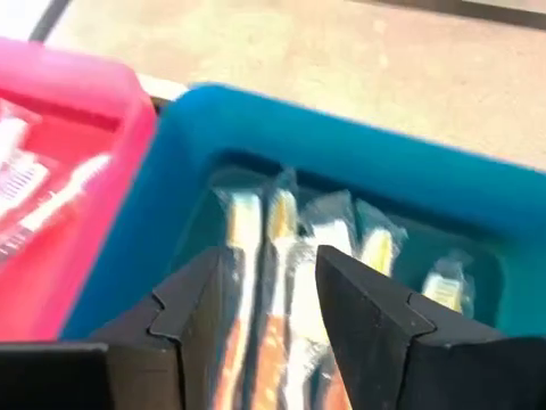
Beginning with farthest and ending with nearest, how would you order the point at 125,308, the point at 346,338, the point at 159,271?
the point at 159,271 > the point at 125,308 > the point at 346,338

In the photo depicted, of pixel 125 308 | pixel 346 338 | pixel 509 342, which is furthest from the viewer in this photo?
pixel 125 308

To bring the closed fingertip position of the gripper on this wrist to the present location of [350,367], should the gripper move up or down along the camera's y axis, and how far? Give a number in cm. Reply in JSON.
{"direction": "down", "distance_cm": 1.9}

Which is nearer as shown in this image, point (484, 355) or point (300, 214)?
point (484, 355)

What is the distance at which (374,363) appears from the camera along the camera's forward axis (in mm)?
74

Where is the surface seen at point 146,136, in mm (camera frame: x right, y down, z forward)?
(-58, -31, 165)

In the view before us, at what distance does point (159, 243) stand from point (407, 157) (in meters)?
0.120

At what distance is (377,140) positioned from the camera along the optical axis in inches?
6.06

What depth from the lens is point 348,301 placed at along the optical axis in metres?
0.084

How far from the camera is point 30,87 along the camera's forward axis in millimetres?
206

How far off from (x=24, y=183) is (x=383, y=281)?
20.3cm

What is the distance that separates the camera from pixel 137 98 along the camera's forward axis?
16.1 cm

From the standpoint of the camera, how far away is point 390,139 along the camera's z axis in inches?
5.95

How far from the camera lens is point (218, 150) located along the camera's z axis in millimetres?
196

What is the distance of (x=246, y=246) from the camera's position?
0.187 metres

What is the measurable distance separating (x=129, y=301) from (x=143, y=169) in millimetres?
64

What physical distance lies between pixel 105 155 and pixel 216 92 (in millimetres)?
91

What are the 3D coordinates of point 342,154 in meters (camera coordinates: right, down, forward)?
(0.031, -0.023, 0.167)

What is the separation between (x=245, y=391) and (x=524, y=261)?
0.141 m

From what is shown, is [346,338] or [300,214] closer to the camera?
[346,338]

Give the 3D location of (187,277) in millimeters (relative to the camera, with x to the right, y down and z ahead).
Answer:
(-20, 16, 83)

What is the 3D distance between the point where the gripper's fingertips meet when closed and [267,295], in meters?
0.071

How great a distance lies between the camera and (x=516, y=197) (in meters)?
0.156

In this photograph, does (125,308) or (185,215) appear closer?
(125,308)

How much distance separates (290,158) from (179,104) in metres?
0.060

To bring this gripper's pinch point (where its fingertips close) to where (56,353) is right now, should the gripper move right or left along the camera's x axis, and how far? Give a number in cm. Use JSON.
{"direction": "left", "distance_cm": 2.2}

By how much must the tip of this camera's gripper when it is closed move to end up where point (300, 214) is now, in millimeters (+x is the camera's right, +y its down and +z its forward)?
(12, -13, 75)
